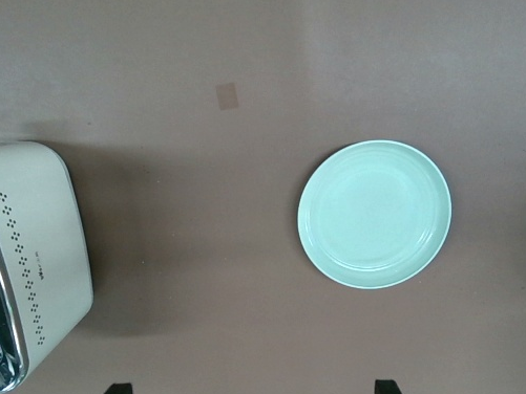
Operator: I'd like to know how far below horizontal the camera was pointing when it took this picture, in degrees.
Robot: about 78 degrees
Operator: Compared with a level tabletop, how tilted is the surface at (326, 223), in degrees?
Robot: about 4 degrees
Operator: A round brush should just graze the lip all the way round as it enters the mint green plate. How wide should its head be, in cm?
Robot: about 18.4 centimetres
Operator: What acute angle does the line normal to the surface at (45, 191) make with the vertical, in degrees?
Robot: about 88 degrees
